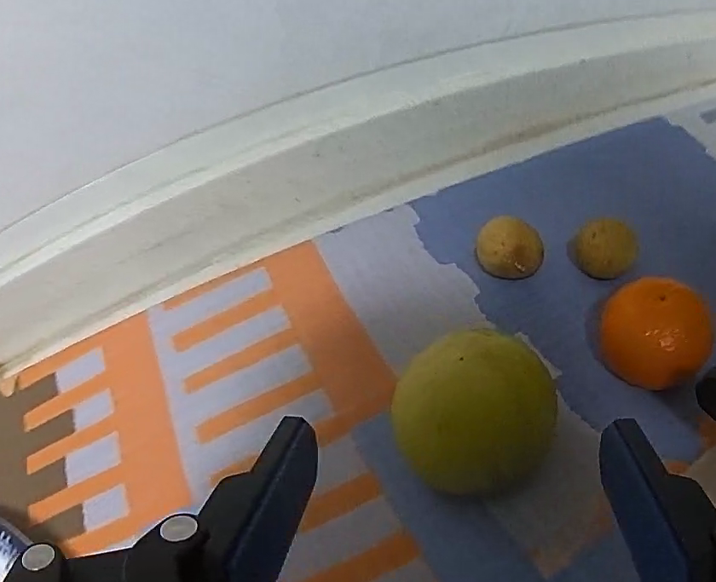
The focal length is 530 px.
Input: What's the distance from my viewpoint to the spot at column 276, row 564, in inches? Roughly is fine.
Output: From the lens, the spot at column 276, row 564 is about 3 inches away.
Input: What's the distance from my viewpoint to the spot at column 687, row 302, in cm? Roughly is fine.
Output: The camera sees the spot at column 687, row 302 at a depth of 14 centimetres.
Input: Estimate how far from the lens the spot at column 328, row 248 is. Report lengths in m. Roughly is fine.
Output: The range from the camera to the spot at column 328, row 248 is 0.24 metres.
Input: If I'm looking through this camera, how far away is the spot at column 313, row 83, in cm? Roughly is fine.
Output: The camera is separated from the spot at column 313, row 83 by 25 centimetres.
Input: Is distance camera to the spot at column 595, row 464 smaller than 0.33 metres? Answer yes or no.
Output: yes
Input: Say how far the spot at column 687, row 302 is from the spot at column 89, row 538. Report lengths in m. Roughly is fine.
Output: Measured point to point, the spot at column 687, row 302 and the spot at column 89, row 538 are 0.22 metres apart.
